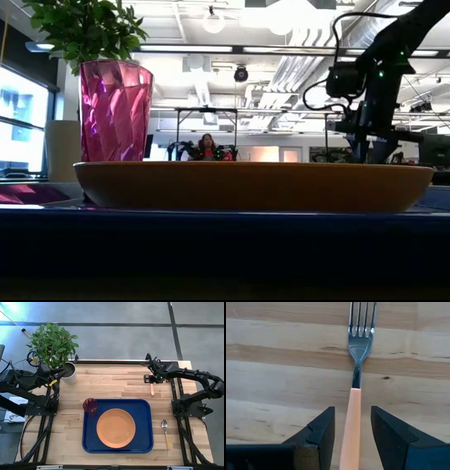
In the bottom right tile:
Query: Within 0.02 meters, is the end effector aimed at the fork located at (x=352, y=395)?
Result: yes
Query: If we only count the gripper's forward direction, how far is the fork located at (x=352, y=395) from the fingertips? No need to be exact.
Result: 5 centimeters.
